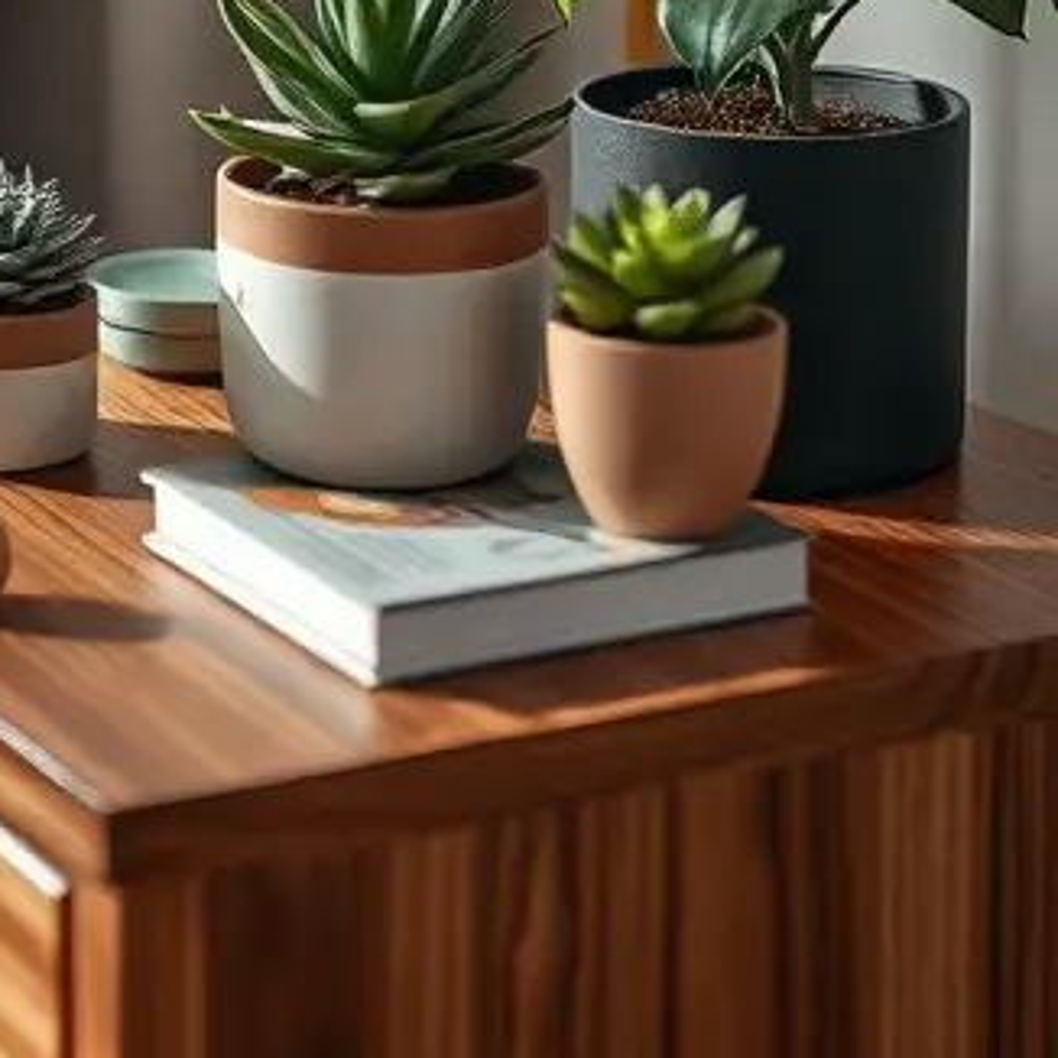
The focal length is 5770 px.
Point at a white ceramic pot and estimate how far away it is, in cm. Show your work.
Pixel: (381, 332)
Opposite edges: (222, 319), (543, 345)
Size in pixels = sqrt((543 - 222)**2 + (345 - 319)**2) = 322 px
True size ~ 10.5 cm
Distance = focal length * true size / size in pixels = 5770 * 10.5 / 322 = 188.2 cm
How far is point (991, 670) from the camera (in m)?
1.773
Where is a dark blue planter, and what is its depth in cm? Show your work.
Pixel: (832, 261)
Opposite edges: (676, 69), (952, 455)
Size in pixels = sqrt((952 - 676)**2 + (455 - 69)**2) = 475 px
True size ~ 15.6 cm
Distance = focal length * true size / size in pixels = 5770 * 15.6 / 475 = 189.5 cm
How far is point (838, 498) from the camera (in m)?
1.906
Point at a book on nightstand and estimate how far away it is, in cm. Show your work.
Pixel: (459, 563)
Opposite edges: (150, 543), (803, 592)
Size in pixels = sqrt((803 - 150)**2 + (592 - 543)**2) = 655 px
True size ~ 20.2 cm
Distance = focal length * true size / size in pixels = 5770 * 20.2 / 655 = 177.9 cm
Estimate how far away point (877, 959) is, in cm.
179.7
